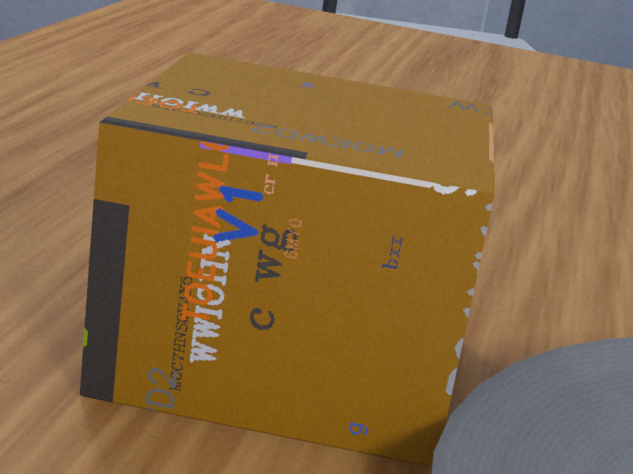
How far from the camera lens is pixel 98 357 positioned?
1.048 feet

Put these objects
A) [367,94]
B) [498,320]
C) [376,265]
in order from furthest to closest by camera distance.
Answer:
[498,320] → [367,94] → [376,265]

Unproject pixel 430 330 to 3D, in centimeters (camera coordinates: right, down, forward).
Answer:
(3.1, 2.6, 30.2)

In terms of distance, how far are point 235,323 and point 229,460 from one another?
0.125ft

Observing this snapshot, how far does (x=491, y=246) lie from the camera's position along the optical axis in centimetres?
48.9

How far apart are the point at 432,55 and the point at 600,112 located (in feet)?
0.50

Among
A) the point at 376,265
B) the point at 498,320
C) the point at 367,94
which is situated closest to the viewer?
the point at 376,265

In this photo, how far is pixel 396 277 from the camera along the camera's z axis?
0.976 feet

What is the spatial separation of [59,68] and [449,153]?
16.11 inches

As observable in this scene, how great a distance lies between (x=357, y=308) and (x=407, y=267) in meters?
0.02

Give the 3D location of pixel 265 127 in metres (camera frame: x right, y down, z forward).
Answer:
(-0.014, -0.031, 0.309)

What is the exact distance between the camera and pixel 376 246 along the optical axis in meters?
0.29

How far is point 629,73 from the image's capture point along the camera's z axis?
901mm

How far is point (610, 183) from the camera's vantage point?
604mm

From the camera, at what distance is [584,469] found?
30.8cm

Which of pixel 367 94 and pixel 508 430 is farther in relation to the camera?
pixel 367 94

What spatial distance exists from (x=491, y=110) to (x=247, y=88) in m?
0.08

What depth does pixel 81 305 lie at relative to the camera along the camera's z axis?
0.38m

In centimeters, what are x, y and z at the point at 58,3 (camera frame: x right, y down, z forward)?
(-80.9, -73.2, 346.7)

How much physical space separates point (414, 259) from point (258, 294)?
0.146 feet

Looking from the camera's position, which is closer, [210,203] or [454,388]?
[210,203]

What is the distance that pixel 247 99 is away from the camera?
1.093 ft
